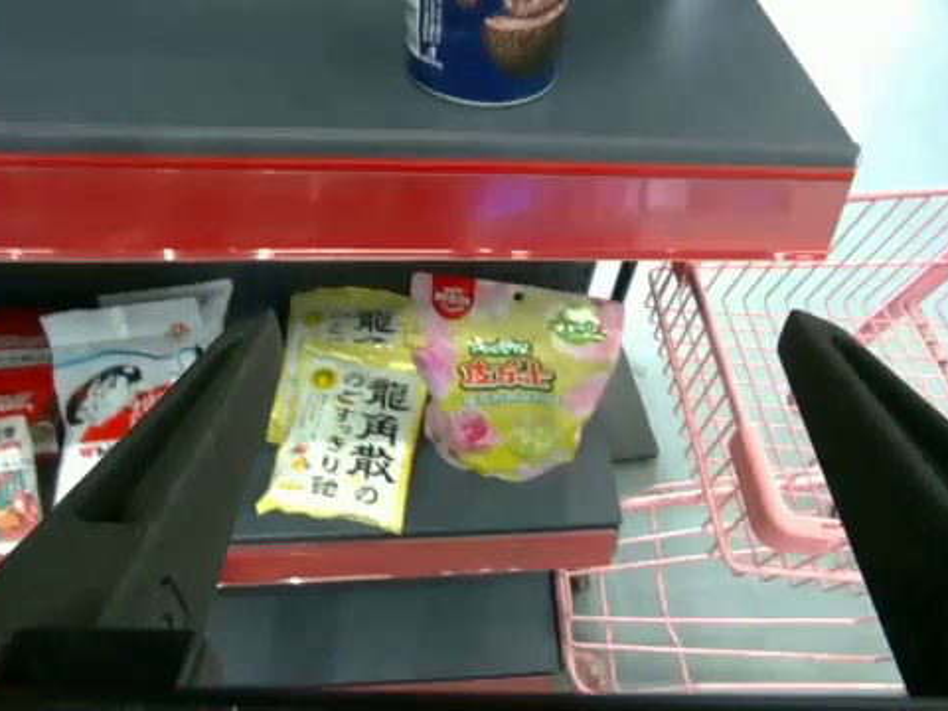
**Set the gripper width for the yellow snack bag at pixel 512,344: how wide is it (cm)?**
Around 15.4 centimeters

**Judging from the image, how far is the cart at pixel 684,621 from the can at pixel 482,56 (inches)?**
Around 36.9 inches

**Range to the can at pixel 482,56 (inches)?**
Around 9.9 inches

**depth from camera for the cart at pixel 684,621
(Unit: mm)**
Around 973 millimeters

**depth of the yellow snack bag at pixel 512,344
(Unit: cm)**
Around 51.9 centimeters

